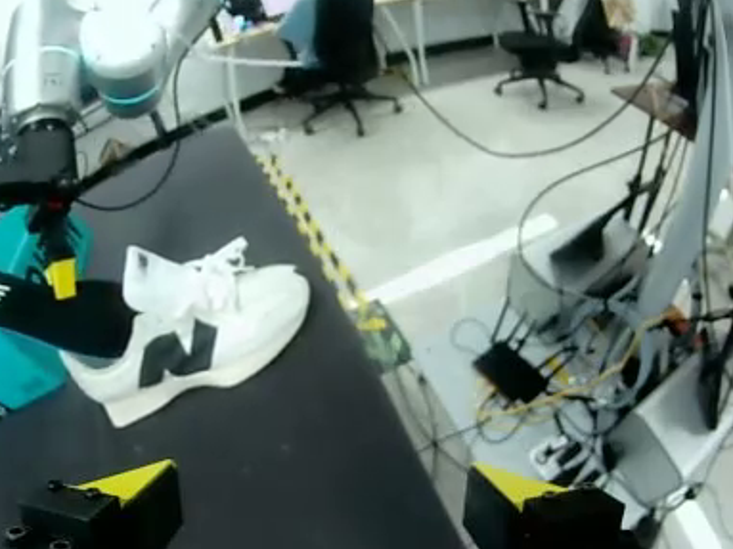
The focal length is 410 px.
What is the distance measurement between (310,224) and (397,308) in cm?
64.4

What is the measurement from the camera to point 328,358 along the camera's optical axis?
421mm

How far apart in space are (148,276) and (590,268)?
3.399 feet

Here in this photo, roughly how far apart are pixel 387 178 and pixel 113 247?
5.141 ft

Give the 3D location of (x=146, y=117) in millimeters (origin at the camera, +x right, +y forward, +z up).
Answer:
(-1746, 2779, 1336)

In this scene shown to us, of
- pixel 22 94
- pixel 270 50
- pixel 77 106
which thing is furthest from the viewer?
pixel 270 50

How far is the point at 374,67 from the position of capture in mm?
2324

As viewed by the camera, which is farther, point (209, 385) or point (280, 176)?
point (280, 176)

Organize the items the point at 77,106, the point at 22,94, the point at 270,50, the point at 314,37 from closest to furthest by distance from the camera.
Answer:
the point at 22,94 → the point at 77,106 → the point at 314,37 → the point at 270,50

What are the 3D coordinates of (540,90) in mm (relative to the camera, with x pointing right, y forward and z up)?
(1256, 2486, 1321)

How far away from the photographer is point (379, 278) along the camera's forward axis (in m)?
1.557

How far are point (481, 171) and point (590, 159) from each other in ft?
2.302

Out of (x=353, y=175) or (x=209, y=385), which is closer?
(x=209, y=385)

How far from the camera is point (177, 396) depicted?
0.409m

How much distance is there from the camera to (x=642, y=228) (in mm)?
1164

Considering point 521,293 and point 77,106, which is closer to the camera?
point 77,106

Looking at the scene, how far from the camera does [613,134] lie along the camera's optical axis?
2.187 m

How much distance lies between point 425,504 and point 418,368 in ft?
2.875

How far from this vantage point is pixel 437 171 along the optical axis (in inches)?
80.45

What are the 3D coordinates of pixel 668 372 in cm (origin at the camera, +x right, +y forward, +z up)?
(78.7, 80.4, -22.1)

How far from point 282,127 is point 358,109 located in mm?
560

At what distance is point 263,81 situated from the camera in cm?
307.4

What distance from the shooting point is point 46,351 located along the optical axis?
16.89 inches
